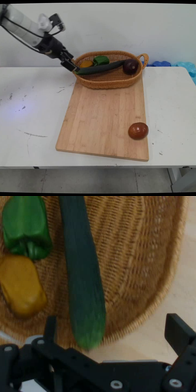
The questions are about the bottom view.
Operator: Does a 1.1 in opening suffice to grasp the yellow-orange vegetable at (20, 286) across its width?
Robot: No
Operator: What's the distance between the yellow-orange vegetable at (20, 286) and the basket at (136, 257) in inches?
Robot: 6.7 in
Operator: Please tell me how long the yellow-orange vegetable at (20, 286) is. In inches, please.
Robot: 3.4 in
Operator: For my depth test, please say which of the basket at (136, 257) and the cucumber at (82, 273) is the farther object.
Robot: The basket
